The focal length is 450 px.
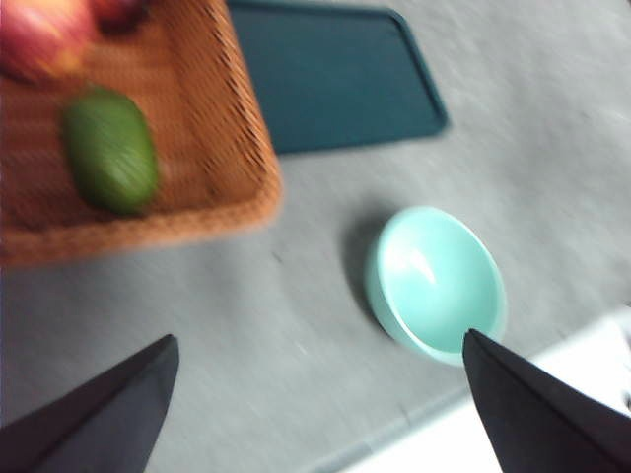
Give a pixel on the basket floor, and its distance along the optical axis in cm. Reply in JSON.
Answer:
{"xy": [198, 148], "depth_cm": 35.3}

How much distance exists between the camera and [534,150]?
564 mm

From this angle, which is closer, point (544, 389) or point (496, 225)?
point (544, 389)

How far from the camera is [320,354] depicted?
0.35m

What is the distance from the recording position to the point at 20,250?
0.752 ft

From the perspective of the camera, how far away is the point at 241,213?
0.963 feet

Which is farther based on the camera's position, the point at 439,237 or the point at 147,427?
the point at 439,237

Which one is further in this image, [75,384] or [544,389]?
[75,384]

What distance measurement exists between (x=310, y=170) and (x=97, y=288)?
0.20 m

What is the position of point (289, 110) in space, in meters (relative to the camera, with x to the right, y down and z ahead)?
(-0.031, -0.116, 0.410)

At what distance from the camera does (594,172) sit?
1.992ft

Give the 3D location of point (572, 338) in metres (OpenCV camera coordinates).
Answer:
(0.265, 0.108, 0.478)

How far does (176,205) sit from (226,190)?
1.47 inches

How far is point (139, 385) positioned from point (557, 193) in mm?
568

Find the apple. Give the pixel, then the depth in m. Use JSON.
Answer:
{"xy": [39, 40], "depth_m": 0.266}

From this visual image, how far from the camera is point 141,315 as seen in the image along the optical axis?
299mm

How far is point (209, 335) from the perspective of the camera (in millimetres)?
314

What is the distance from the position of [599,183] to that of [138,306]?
593 millimetres

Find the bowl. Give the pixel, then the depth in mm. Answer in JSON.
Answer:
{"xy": [439, 281], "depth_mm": 414}

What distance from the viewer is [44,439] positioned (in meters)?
0.07

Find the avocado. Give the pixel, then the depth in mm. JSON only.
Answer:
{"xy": [111, 150], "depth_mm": 264}
